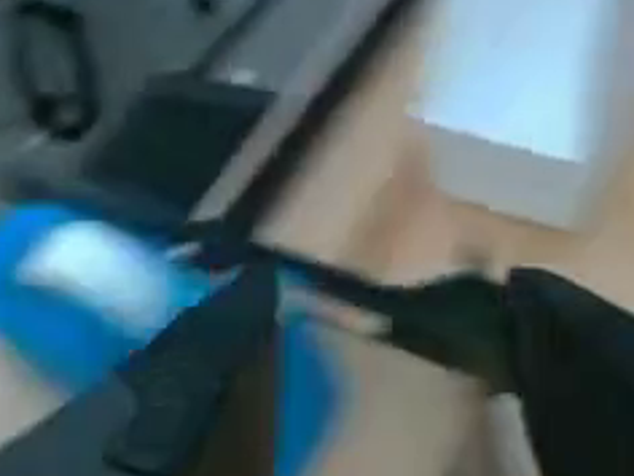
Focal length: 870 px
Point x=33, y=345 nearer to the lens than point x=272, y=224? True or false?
true

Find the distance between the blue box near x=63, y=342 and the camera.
26.3 cm

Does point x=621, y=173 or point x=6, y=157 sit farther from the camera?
point x=6, y=157

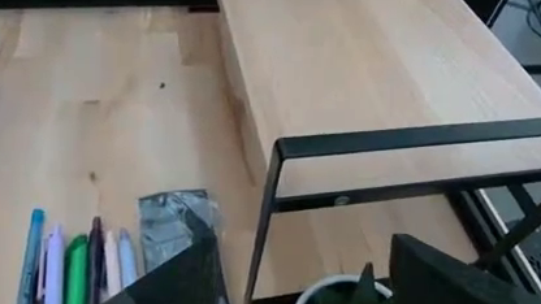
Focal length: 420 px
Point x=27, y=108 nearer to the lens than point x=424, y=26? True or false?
false

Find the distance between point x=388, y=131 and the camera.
18.8 cm

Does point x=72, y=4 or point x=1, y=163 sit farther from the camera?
point x=72, y=4

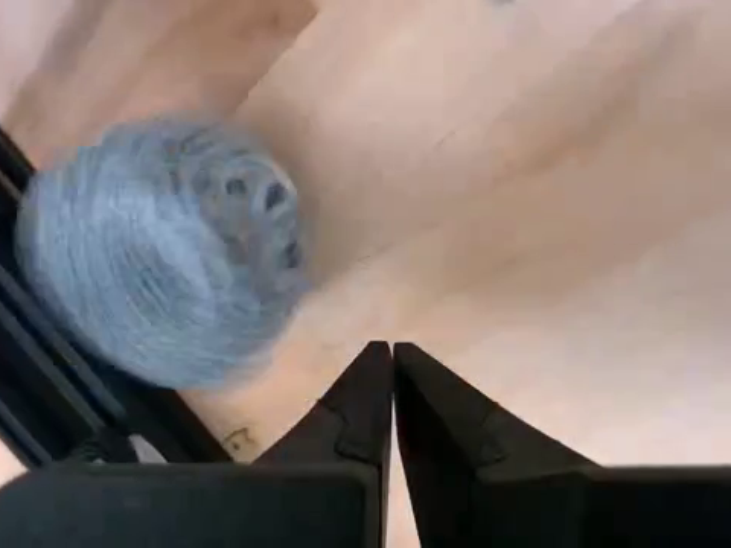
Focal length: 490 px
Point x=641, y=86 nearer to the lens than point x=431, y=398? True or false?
false

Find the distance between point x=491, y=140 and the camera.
11.2 cm

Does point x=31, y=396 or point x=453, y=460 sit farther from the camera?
point x=31, y=396

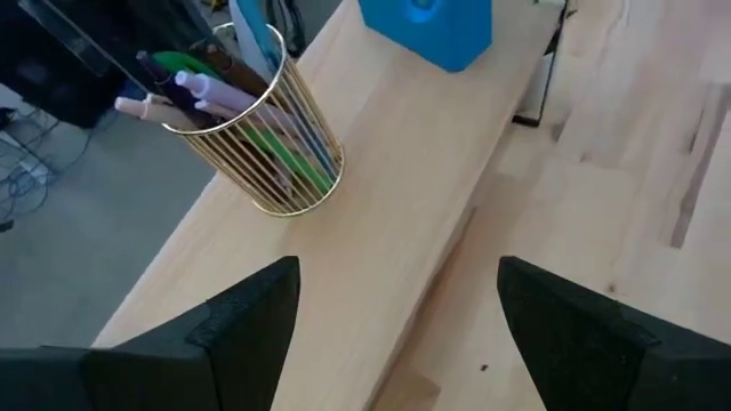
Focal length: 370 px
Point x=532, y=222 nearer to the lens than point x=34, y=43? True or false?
true

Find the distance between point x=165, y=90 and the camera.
15.9 cm

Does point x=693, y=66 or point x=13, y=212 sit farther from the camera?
point x=13, y=212

